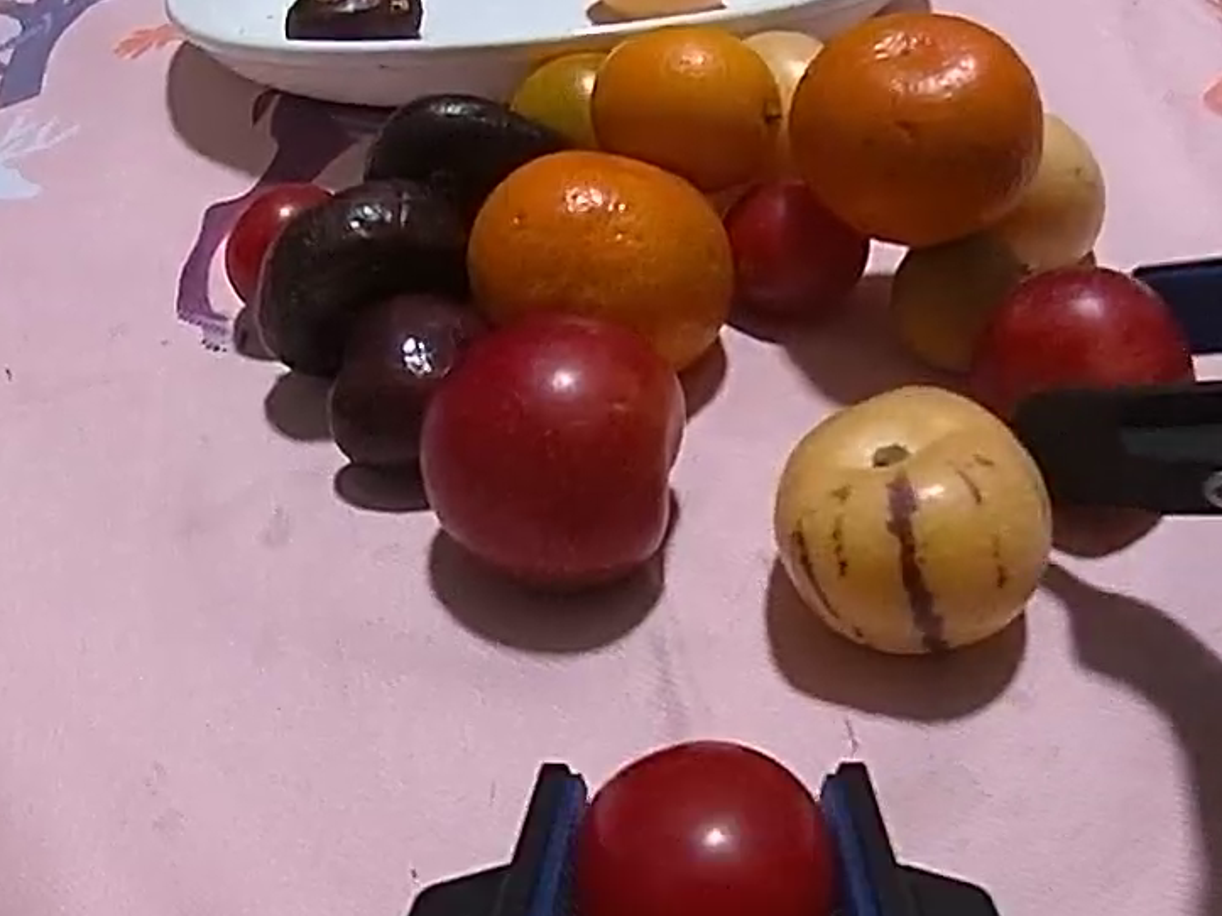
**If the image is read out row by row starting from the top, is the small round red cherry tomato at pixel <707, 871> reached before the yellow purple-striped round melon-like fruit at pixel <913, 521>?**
no

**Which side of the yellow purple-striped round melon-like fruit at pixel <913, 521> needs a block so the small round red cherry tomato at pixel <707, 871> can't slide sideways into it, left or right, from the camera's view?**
left

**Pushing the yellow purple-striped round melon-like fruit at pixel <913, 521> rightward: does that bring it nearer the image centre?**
no

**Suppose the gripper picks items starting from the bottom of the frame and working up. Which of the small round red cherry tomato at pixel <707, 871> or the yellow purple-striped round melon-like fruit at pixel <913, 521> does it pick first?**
the small round red cherry tomato

